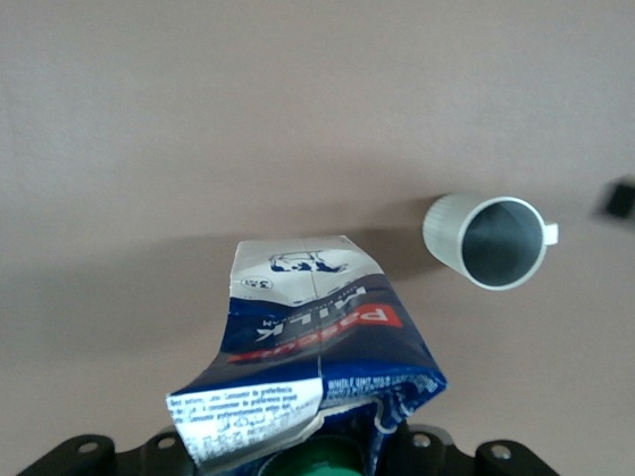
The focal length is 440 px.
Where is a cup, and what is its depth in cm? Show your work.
Location: (492, 240)
Opposite edges: (436, 201), (539, 267)
Apparent size = sqrt((539 - 436)^2 + (267 - 201)^2) = 122 px
Physical size: about 11.5 cm
Depth = focal length * physical size / apparent size = 440 * 11.5 / 122 = 41.5 cm
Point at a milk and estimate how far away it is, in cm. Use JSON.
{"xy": [310, 342], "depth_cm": 12.0}
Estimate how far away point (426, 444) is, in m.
0.114
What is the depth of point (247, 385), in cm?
10.0
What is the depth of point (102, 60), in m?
0.372
